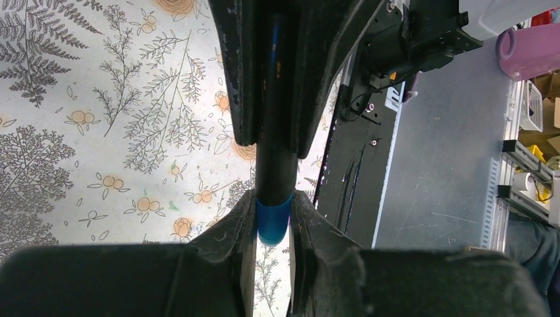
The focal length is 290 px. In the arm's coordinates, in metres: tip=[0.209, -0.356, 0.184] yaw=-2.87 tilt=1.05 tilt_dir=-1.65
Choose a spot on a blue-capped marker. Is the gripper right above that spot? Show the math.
Blue-capped marker: at (273, 216)
Going straight down, the gripper lands at: (194, 190)
Error right in the image ≈ -0.015 m, ignoring height (the point only appears right of the landing spot because of the viewpoint)
Error up in the image ≈ -0.007 m
Image right, in the arm's axes = (cos(yaw), sin(yaw)) = (cos(-2.87), sin(-2.87)) = (-0.963, -0.268)
Image up, in the arm's axes = (-sin(yaw), cos(yaw)) = (0.268, -0.963)
Move = error right × image right + error up × image up = -0.015 × (-0.963, -0.268) + (-0.007) × (0.268, -0.963) = (0.013, 0.011) m
Target = tip + move = (0.209, -0.356) + (0.013, 0.011) = (0.222, -0.345) m
Distance to move = √(0.013² + 0.011²) = 0.017 m
Lined up (within 0.02 m)? 0.017 < 0.02, so yes
